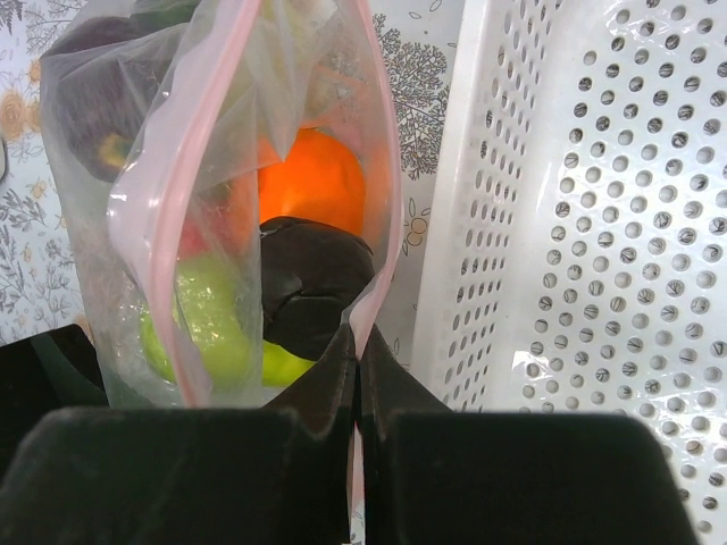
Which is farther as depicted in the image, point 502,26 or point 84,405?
point 84,405

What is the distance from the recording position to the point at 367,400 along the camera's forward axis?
85 millimetres

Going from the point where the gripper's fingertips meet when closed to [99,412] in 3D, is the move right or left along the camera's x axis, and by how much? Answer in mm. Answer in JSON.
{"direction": "left", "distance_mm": 19}

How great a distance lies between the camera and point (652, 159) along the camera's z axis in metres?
0.201

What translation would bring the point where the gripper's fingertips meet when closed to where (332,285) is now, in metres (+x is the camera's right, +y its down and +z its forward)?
(-0.011, -0.016, 0.026)

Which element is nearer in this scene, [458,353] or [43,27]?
[458,353]

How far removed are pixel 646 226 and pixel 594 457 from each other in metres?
0.210

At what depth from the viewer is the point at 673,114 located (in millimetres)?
196

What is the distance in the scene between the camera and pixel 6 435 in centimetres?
19.6

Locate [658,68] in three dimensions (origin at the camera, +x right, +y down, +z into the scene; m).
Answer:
(0.132, -0.094, 0.197)

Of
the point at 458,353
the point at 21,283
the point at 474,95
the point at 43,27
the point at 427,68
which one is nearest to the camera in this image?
the point at 474,95

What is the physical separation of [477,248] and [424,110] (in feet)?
0.337

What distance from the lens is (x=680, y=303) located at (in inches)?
7.91

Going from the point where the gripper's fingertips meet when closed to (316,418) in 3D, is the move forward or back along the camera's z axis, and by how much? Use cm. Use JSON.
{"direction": "back", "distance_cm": 7.5}

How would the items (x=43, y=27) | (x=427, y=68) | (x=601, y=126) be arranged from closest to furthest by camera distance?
(x=601, y=126) < (x=427, y=68) < (x=43, y=27)

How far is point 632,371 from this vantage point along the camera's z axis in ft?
0.701

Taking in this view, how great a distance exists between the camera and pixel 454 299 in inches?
6.94

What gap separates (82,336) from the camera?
9.33 inches

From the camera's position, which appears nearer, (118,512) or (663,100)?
(118,512)

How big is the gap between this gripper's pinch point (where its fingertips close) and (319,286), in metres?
0.033

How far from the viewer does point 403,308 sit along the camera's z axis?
26.4 cm

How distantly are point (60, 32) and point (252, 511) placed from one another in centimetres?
48.1

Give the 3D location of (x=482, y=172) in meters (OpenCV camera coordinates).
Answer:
(0.047, -0.042, 0.175)

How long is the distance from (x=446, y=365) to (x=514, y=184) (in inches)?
3.62

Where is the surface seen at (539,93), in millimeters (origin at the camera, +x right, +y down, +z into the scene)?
(83, -87, 210)

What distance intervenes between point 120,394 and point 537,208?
0.750 feet

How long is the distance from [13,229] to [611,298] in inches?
20.17
